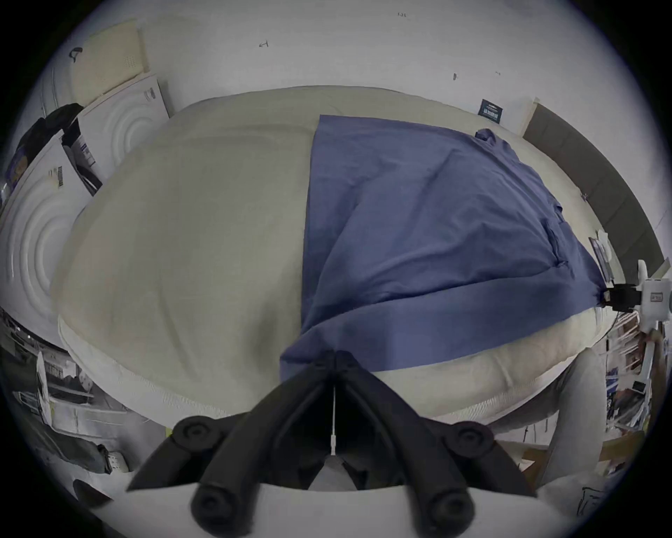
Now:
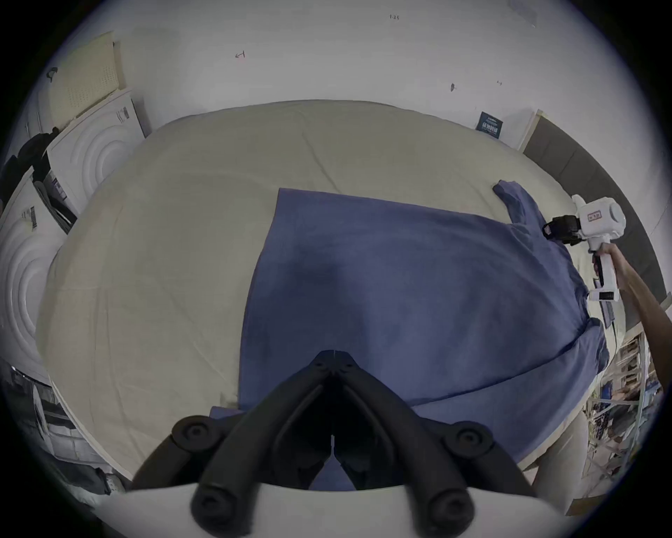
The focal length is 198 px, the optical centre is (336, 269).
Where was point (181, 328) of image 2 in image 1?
[248, 202]
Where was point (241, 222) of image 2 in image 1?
[297, 147]
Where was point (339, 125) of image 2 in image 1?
[358, 102]
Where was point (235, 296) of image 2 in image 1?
[299, 180]
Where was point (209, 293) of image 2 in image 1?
[275, 181]
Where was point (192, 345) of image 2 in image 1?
[259, 211]
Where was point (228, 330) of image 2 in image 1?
[294, 198]
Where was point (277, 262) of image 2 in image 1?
[329, 164]
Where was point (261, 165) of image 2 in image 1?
[303, 120]
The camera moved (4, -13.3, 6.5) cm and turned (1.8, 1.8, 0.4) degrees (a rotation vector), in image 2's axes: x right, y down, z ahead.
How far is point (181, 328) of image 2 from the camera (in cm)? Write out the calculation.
Same point in image 1: (248, 202)
Lens distortion: too large to triangulate
Depth by eye ~ 15.4 cm
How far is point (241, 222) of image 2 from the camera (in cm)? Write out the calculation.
Same point in image 1: (297, 147)
Lens distortion: too large to triangulate
Depth by eye ~ 21.9 cm
